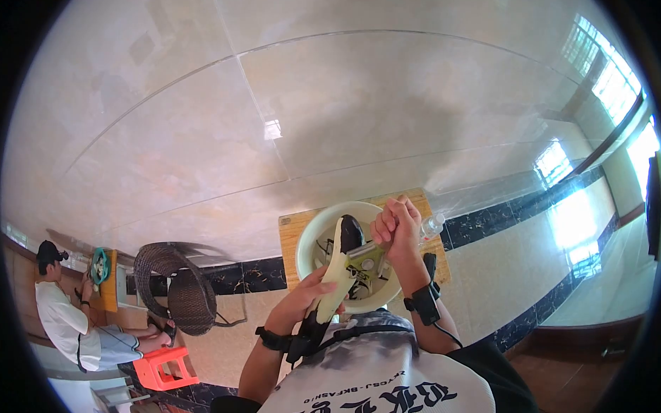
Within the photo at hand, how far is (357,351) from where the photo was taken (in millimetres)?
342

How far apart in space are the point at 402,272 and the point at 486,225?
1.721 metres

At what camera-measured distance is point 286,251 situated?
2.587 feet

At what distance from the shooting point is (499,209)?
1.625 meters

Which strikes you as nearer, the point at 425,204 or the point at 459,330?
the point at 425,204

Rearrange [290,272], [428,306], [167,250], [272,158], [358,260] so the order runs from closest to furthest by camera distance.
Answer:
[428,306], [358,260], [272,158], [290,272], [167,250]

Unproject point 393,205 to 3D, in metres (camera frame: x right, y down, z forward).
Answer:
(0.110, -0.002, 0.369)

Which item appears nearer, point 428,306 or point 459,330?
point 428,306

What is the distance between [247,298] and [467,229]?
1837mm

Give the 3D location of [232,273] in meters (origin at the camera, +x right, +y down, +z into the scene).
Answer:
(-0.767, 0.520, 1.520)

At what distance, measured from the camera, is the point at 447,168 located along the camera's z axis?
756mm

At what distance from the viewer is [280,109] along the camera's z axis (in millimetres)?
375

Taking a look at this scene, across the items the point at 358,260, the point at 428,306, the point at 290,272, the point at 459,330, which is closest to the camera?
the point at 428,306

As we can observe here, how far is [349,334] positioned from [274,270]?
124.2 centimetres

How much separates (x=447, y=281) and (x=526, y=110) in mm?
701

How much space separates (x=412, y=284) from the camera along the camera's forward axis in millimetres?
371

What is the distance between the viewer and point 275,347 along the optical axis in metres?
0.364

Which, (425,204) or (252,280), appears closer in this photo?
(425,204)

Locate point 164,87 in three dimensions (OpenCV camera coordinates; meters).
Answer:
(-0.284, -0.202, 0.246)

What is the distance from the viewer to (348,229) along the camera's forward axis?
1.367 ft

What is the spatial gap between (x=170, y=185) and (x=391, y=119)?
60.7 cm

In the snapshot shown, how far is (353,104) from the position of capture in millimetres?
395

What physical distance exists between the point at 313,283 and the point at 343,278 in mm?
59
